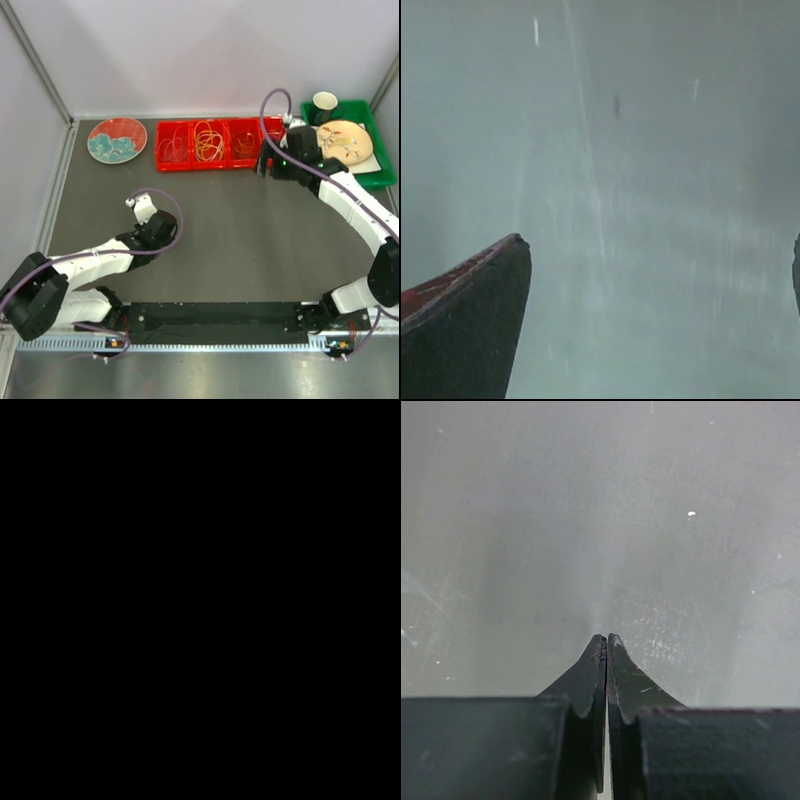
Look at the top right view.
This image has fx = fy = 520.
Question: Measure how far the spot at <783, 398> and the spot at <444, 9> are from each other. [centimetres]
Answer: about 33.1cm

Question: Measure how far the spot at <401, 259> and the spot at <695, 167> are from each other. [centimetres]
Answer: about 23.9cm

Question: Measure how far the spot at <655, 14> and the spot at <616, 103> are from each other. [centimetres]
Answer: about 5.8cm

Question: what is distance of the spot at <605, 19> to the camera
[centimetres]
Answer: about 31.5cm

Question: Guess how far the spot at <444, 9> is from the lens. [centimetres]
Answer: about 36.8cm

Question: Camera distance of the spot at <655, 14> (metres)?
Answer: about 0.300m

